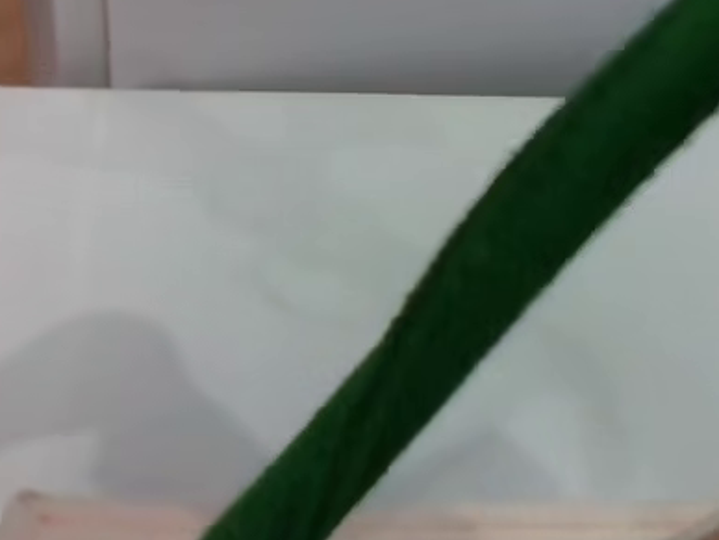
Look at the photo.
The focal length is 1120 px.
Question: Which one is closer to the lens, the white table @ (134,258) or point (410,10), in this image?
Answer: white table @ (134,258)

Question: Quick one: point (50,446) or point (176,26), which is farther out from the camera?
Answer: point (176,26)

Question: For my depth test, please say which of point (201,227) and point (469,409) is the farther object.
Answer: point (201,227)

